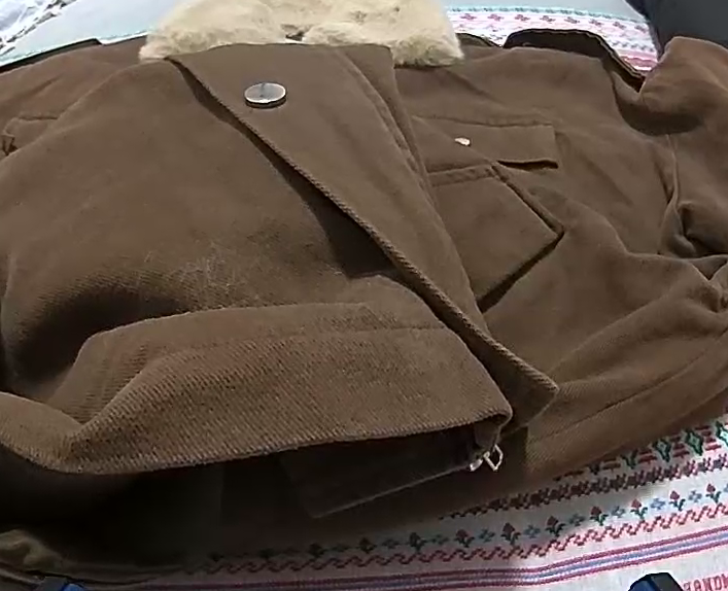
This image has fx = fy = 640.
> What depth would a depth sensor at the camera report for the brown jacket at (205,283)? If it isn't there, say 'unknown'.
approximately 0.173 metres
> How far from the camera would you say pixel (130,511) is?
approximately 0.150 metres
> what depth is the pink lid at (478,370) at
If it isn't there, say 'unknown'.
unknown
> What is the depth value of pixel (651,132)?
approximately 0.400 metres
